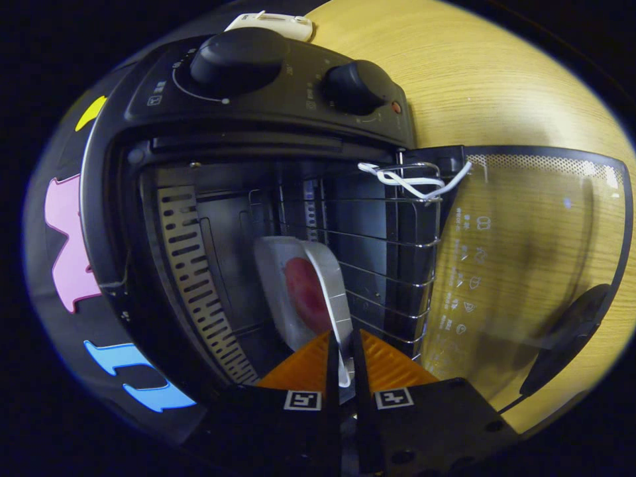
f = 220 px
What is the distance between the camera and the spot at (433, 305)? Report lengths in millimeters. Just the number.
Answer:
155
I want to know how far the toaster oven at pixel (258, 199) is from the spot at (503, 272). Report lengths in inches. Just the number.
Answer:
11.5
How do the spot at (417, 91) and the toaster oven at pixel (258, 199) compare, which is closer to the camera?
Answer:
spot at (417, 91)
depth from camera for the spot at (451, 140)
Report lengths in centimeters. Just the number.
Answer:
12.0
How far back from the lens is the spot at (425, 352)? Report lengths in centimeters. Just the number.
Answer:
16.7
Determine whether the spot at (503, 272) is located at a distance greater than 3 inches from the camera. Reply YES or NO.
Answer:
YES
